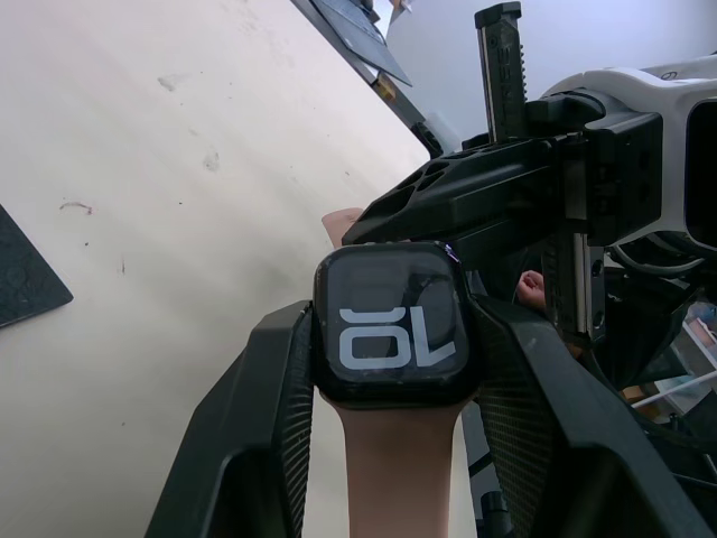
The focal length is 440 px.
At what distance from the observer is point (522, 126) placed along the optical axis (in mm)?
146

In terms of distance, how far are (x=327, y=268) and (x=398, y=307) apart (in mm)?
19

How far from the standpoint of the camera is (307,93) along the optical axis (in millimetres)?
397

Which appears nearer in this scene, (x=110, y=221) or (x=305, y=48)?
(x=110, y=221)

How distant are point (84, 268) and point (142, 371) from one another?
3.9cm

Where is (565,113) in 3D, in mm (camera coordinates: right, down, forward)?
(70, -51, 141)

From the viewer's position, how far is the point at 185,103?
0.788 ft

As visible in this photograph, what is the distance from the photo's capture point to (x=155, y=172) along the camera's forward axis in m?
0.19

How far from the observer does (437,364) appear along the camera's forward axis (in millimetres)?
82

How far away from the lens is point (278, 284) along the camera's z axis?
0.687ft

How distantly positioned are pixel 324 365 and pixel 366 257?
2.8cm

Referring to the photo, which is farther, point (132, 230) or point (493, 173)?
point (132, 230)

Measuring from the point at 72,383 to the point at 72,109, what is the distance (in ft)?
0.40

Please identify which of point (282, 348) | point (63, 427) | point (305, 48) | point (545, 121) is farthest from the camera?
point (305, 48)

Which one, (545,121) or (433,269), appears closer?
(433,269)

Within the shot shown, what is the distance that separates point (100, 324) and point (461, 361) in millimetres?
112

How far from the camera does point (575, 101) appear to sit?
140 mm

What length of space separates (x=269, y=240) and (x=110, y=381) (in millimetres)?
110

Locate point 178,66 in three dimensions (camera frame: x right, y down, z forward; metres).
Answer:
(-0.103, -0.121, 0.259)

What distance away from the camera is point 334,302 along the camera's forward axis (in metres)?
0.09

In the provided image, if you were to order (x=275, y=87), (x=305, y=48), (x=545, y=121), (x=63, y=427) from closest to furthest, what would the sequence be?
1. (x=63, y=427)
2. (x=545, y=121)
3. (x=275, y=87)
4. (x=305, y=48)

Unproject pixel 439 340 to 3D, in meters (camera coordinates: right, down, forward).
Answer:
(0.017, 0.014, 0.085)

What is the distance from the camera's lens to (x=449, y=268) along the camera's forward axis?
0.10 meters
